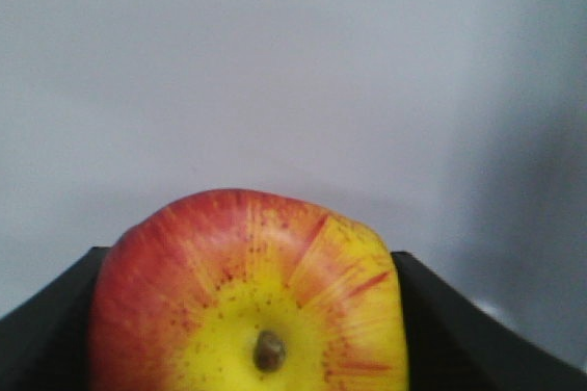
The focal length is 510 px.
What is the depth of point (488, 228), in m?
0.165
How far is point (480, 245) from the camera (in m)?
0.167
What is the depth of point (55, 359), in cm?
8.5
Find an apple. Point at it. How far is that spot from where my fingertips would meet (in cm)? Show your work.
Where the fingertips would meet: pixel (254, 288), depth ~ 12.0 cm
Apple: pixel (246, 305), depth ~ 8.2 cm
Forward = object depth - fingertip depth = 8.2 - 12.0 = -3.8 cm
Right of the fingertips ~ -0.1 cm
Down from the fingertips ~ -0.7 cm
Total distance = sqrt(forward**2 + right**2 + down**2) = sqrt((-3.8)**2 + (-0.1)**2 + (-0.7)**2) = 3.9 cm
